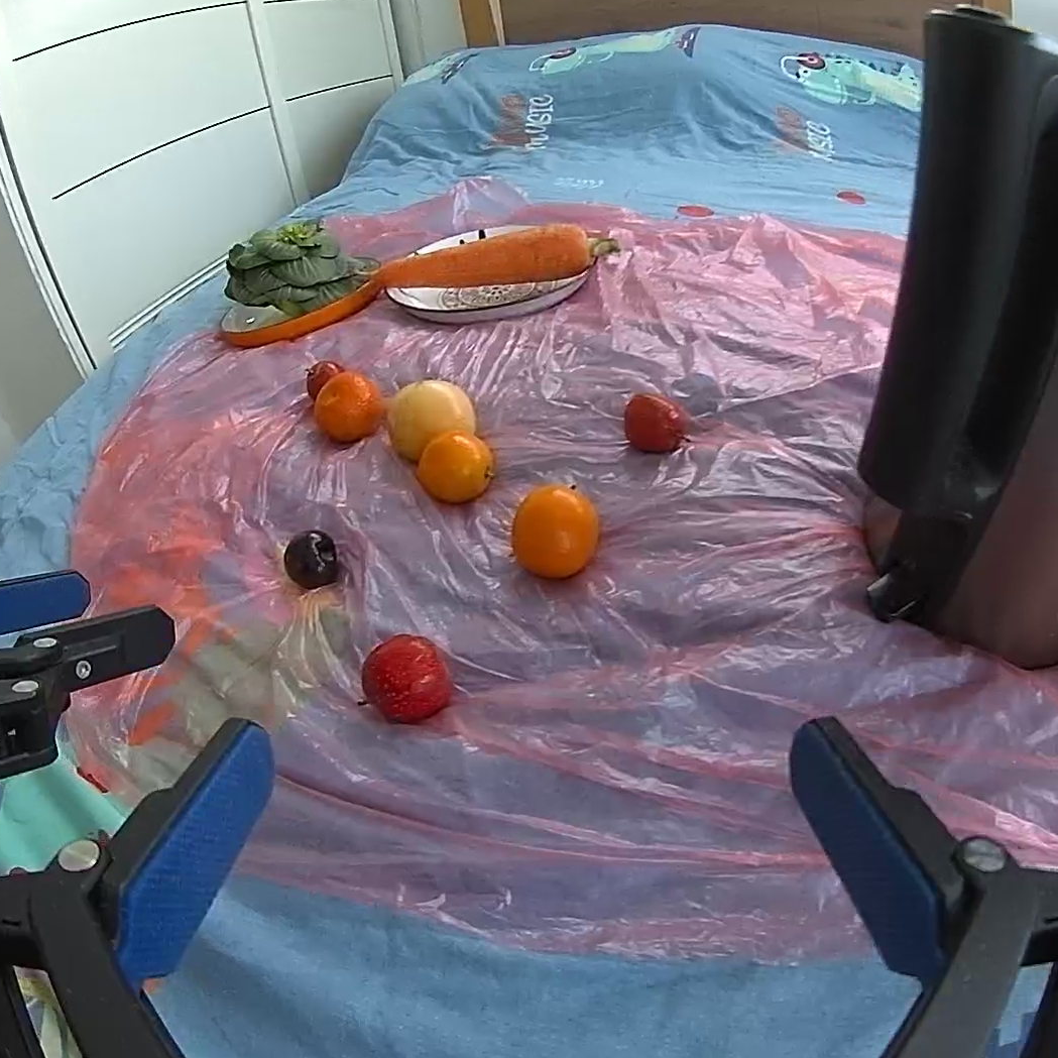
**Question:** If you start at the red apple seen at column 406, row 682 and move toward the orange seen at column 558, row 522 in the picture, do you go down or up?
**Answer:** up

**Question:** Is the orange seen at column 558, row 522 too wide to fit between gripper fingers opened all the way to 0.06 metres? Answer yes or no.
**Answer:** No.

